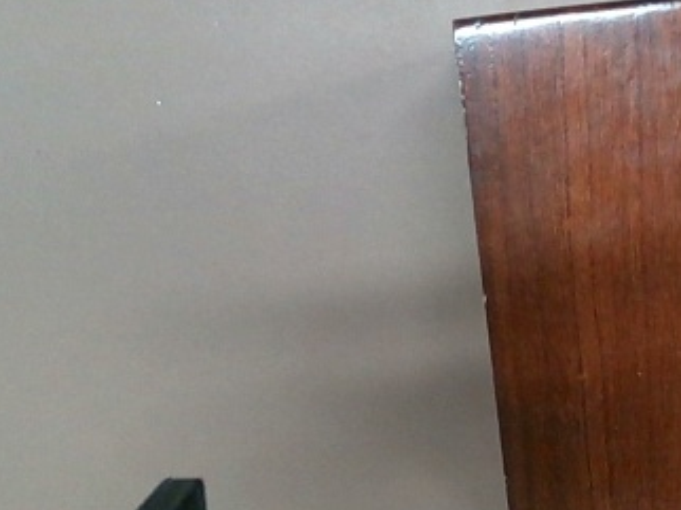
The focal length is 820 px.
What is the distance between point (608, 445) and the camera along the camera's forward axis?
0.338 metres

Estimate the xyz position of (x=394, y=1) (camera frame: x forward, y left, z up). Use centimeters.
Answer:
(51.9, -3.5, 16.3)

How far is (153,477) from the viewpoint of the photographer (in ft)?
1.990

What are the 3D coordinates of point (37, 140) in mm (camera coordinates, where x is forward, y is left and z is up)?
(574, 197, 76)

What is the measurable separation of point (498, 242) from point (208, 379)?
0.313 meters

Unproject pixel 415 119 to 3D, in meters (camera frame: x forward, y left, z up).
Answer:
(0.531, -0.050, 0.088)

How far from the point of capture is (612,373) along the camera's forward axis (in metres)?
0.331

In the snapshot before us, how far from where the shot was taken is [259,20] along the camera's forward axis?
0.536 metres

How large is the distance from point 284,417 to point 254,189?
159mm

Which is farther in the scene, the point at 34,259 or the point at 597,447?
the point at 34,259

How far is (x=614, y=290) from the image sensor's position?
1.064ft

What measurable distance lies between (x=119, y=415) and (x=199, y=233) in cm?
14.2

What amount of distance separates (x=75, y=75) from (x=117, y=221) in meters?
0.099

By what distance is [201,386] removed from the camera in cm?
58.9

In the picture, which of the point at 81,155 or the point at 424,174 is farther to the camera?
the point at 81,155

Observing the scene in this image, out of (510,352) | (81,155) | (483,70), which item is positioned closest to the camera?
(483,70)

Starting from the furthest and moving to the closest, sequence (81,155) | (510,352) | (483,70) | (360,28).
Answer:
(81,155) → (360,28) → (510,352) → (483,70)

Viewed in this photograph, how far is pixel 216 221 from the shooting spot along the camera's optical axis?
1.854ft

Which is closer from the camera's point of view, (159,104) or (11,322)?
(159,104)

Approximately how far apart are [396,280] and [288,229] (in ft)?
0.260

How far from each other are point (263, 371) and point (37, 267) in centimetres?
16.7

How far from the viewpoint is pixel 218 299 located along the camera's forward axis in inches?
22.65

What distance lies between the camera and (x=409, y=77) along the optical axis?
52.7 cm
